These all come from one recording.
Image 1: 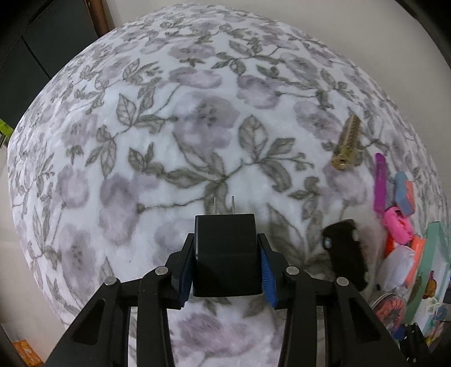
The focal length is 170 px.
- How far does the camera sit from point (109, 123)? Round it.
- I'd estimate 15cm.
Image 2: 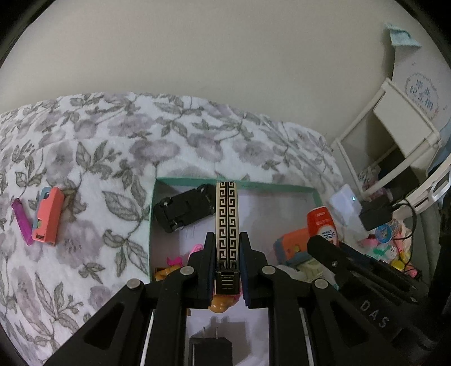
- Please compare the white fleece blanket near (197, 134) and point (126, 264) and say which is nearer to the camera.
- It's point (126, 264).
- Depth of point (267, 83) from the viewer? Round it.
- Approximately 30cm.
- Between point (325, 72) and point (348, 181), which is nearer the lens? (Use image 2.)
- Point (325, 72).
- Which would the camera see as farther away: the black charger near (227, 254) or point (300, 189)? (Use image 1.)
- My answer is point (300, 189).
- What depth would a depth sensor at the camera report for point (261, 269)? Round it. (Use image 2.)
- The depth is 8cm.
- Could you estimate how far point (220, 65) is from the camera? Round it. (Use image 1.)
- It's roughly 18cm from the lens.
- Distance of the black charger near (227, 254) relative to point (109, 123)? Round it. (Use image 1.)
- 18cm or so.
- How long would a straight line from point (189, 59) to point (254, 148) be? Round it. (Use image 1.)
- About 16cm, straight-line.
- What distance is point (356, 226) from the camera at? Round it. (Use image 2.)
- The camera is 26cm from point (356, 226).
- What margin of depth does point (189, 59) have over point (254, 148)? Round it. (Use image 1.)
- Close to 3cm.
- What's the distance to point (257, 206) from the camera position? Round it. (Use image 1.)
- It's about 14cm away.
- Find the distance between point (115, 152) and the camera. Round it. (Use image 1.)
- I'd say 14cm.
